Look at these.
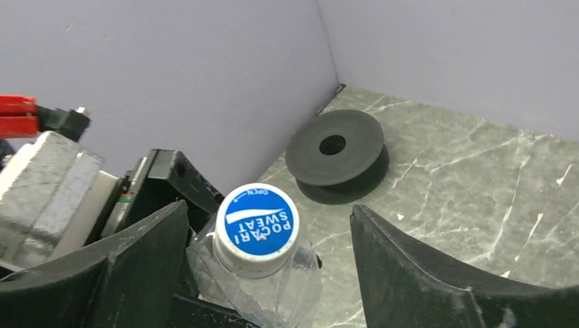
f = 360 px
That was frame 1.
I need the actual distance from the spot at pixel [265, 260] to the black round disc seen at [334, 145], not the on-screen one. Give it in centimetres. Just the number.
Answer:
62.2
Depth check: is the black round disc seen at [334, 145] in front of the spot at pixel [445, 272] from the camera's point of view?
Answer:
No
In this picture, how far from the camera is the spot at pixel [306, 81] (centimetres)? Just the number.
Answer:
87.4
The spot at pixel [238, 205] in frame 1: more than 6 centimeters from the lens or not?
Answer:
Yes
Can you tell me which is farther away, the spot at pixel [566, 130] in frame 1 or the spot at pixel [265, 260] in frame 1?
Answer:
spot at pixel [566, 130] in frame 1
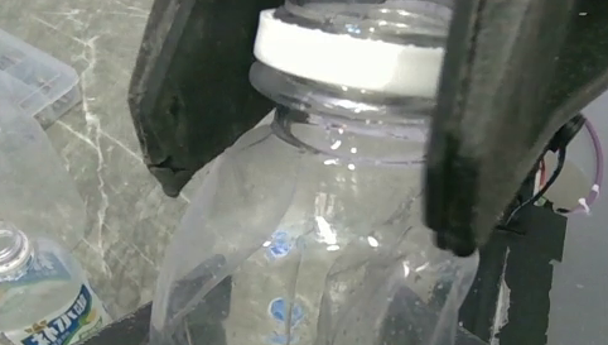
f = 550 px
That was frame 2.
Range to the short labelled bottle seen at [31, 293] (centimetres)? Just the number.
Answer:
34.6
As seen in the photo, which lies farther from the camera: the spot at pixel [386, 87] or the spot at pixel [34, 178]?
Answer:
spot at pixel [34, 178]
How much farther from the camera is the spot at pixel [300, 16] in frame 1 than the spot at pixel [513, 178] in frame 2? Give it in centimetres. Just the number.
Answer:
74.3
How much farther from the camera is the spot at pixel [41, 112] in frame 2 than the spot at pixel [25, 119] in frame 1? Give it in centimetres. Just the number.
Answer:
48.0
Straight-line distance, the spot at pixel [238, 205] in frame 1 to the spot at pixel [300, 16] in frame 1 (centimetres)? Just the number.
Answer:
75.1
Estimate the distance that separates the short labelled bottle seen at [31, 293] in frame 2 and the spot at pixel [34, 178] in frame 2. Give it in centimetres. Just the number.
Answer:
13.9
